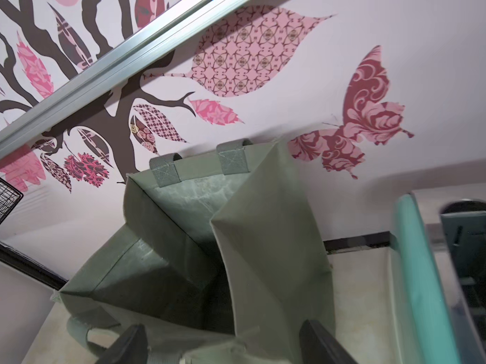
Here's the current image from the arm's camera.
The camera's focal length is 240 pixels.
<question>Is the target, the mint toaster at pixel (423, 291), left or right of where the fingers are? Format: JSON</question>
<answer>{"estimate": "right"}</answer>
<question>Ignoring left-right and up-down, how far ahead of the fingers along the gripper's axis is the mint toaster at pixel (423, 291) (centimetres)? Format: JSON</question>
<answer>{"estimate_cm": 8.5}</answer>
